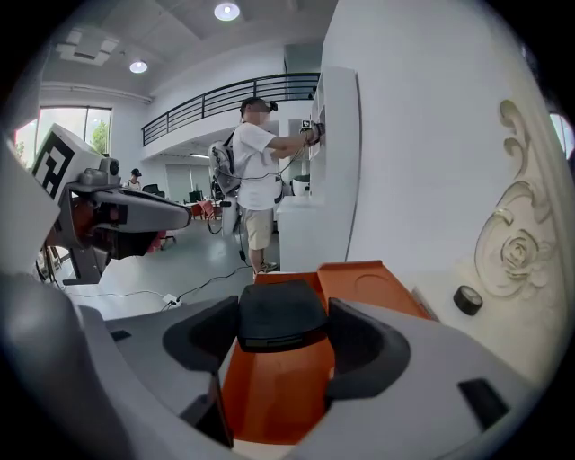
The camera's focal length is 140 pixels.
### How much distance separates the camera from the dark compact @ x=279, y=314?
10.1 centimeters

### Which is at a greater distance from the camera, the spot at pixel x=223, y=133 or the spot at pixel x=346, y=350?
The spot at pixel x=223, y=133

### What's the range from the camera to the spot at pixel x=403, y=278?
40.4 centimeters

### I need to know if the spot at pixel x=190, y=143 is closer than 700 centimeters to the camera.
Yes

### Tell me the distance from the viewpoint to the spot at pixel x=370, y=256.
70.2 centimeters

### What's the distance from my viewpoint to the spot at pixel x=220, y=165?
86.6 centimeters

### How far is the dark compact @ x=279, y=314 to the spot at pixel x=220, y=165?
104.4 centimeters

